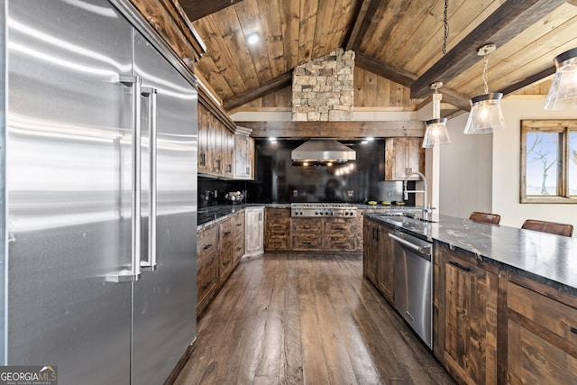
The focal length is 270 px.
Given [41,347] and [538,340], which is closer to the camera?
[41,347]

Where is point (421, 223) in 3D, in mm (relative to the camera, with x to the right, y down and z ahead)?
(1327, 306, 2670)

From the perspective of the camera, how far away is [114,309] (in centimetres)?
103

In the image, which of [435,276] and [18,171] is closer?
[18,171]

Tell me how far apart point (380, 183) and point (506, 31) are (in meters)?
4.09

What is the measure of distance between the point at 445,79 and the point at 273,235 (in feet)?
12.1

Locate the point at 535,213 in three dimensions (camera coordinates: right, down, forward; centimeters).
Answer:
(428, 36, 463)

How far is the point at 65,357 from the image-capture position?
0.81 metres

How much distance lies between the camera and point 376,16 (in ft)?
13.4

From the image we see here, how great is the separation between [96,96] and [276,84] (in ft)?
16.2

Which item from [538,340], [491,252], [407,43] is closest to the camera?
[538,340]

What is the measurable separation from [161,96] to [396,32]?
170 inches

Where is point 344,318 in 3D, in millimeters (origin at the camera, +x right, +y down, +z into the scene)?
(531, 1189, 2521)

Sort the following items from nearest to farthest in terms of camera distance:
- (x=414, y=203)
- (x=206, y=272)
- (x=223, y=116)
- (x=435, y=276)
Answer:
(x=435, y=276) < (x=206, y=272) < (x=223, y=116) < (x=414, y=203)

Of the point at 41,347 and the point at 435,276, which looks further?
the point at 435,276

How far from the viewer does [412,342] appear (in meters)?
2.13

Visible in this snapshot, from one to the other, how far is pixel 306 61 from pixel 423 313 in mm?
4862

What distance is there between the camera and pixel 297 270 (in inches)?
157

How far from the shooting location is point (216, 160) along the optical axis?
3654 mm

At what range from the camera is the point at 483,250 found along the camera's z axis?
1518 mm

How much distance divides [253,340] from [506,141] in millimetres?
5212

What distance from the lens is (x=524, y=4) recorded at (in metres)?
1.59

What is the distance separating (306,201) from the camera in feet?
19.0
